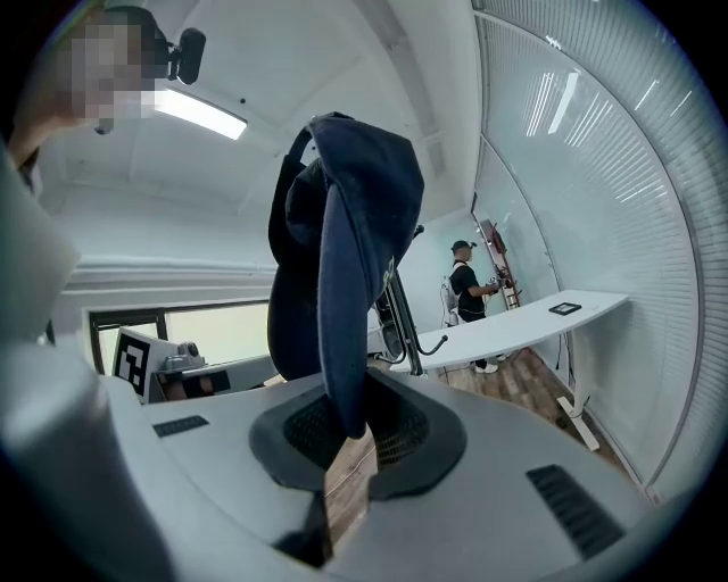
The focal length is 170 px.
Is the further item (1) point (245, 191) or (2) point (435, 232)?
(2) point (435, 232)

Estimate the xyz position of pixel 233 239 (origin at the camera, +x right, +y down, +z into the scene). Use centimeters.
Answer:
(-190.1, -69.4, 207.9)

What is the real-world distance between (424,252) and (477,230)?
1109 mm

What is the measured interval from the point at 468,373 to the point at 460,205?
9.909ft

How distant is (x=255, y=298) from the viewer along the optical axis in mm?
2384

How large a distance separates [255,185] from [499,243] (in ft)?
11.025

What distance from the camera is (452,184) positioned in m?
3.010

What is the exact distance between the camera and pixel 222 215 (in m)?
1.966

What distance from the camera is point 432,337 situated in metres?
1.144

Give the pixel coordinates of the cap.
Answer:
(340, 216)

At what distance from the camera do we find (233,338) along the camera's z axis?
212.5 centimetres

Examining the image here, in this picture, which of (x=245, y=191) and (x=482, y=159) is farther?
(x=245, y=191)

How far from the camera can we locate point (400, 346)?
514mm

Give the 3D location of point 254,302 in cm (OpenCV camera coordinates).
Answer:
(-182.8, 25.8, 253.3)

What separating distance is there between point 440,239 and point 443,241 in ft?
0.219

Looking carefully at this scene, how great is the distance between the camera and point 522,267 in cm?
154.9

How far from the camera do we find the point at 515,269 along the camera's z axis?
1.728m

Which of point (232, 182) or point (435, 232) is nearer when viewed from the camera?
point (232, 182)
